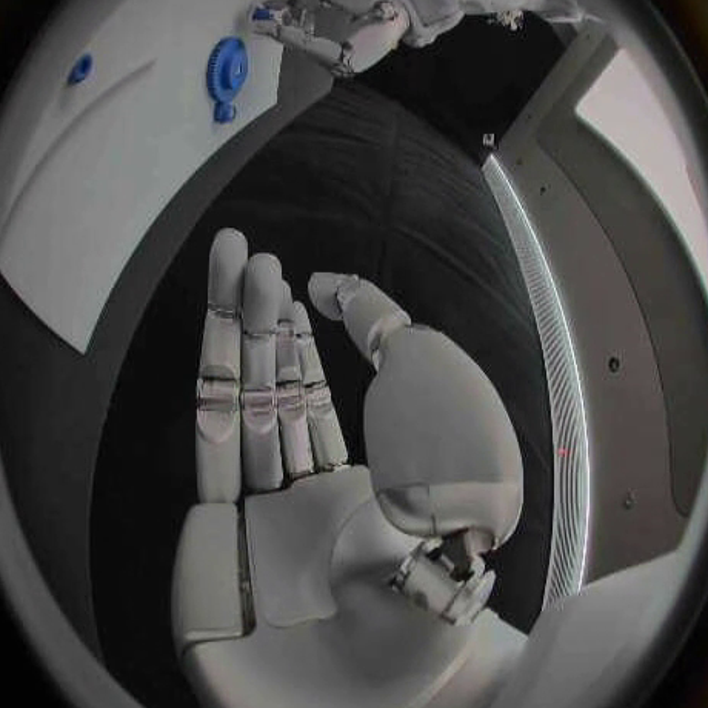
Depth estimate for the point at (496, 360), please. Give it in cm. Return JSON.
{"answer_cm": 96.6}
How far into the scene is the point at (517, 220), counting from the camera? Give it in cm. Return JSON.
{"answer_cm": 166.0}
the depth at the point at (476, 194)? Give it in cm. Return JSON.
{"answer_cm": 166.9}
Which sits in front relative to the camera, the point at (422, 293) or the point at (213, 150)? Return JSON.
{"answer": "point at (213, 150)"}
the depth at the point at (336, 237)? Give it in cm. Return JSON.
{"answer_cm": 82.2}
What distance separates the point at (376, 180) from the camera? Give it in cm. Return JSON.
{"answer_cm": 105.3}
